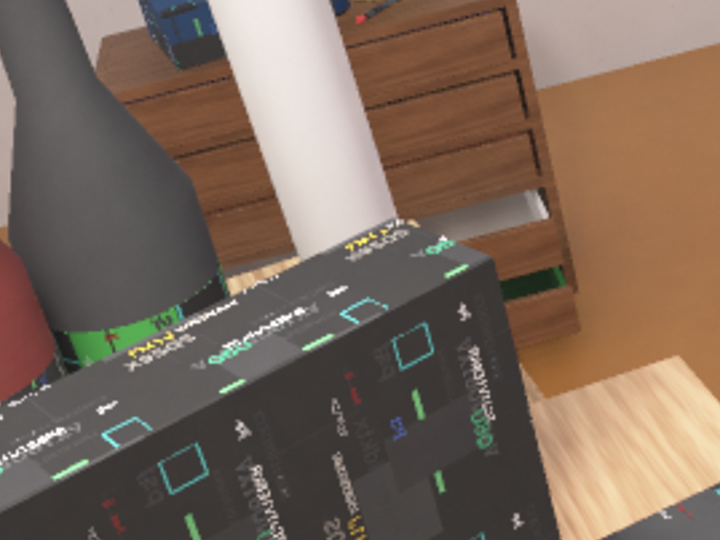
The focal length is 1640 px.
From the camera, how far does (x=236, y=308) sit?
49.6 centimetres

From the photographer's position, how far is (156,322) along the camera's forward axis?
0.663m

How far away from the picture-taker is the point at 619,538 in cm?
58.7

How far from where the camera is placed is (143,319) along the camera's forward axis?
661 millimetres

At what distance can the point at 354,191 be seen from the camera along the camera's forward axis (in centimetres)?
60.5

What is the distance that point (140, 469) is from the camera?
1.445 ft
